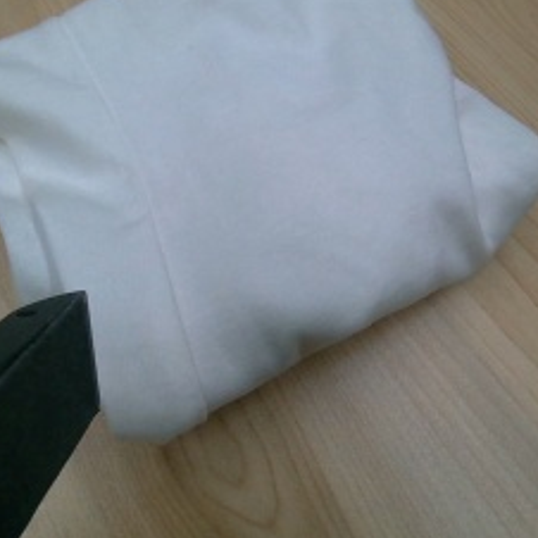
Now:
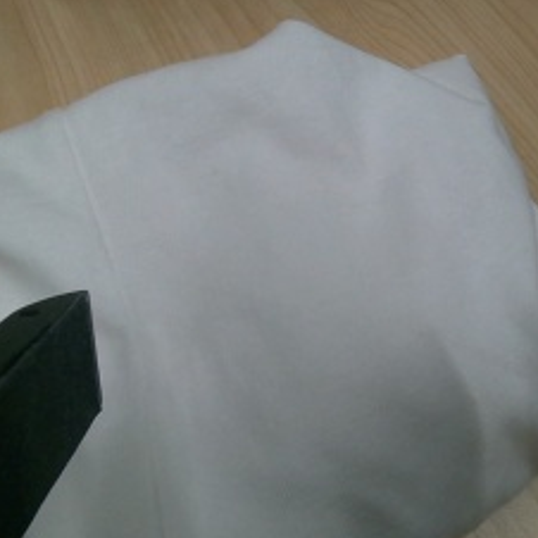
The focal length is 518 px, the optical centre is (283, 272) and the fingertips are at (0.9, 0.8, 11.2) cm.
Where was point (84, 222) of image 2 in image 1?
[88, 91]
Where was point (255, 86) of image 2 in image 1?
out of view
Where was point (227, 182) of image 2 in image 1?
[201, 54]
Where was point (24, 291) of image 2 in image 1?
[42, 154]
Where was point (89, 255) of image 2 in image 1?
[95, 112]
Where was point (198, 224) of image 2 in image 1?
[181, 85]
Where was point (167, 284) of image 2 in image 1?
[160, 129]
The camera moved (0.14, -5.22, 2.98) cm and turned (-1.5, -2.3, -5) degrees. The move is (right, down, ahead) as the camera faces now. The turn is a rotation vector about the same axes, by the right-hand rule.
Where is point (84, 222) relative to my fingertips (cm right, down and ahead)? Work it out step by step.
In image 1: (88, 91)
Lens distortion: small
Corrected for the turn = (88, 91) rotated by (1.5, 2.3, 5) degrees = (127, 63)
Parallax in y = 63 − 222 = -159 px
Pixels from centre = 63 − 272 = -209 px
Depth = (focal length × move down − pixels from centre × move ahead) / parallax = (518 × (-5.22) − (-209) × 2.98) / (-159) = (-2703.96 − (-622.82)) / (-159) = -2081.14 / (-159) = 13.1 cm
Right of the camera = (x − centre x) × depth / focal length = (84 − 283) × 13.1 / 518 = -5.0 cm
Down from the camera = (y − centre y) × depth / focal length = (222 − 272) × 13.1 / 518 = -1.3 cm
Offset = (right, down, depth) − fingertips = (-5.0, -1.3, 13.1) − (0.9, 0.8, 11.2) = (-5.9, -2.1, 1.9) cm
If I closed now, would that point be between the fingertips? no
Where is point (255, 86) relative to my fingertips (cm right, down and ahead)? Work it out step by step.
In image 1: out of view, so can't triangulate
Depth ≈ 14.2 cm
Right of the camera = (x − centre x) × depth / focal length = (255 − 283) × 14.2 / 518 = -0.8 cm
Down from the camera = (y − centre y) × depth / focal length = (86 − 272) × 14.2 / 518 = -5.1 cm
Offset = (right, down, depth) − fingertips = (-0.8, -5.1, 14.2) − (0.9, 0.8, 11.2) = (-1.7, -5.9, 3.0) cm
If I closed now, would that point be between the fingertips? no
